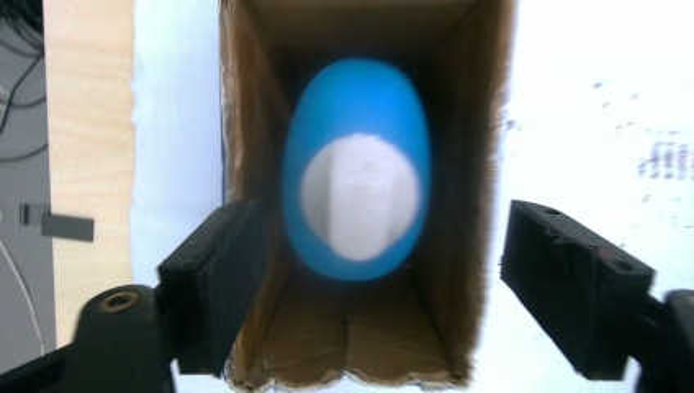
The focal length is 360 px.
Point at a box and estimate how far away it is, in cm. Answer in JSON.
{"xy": [454, 45], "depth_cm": 16.4}
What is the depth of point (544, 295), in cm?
8.3
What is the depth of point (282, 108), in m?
0.19
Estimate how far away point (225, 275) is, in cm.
7.3
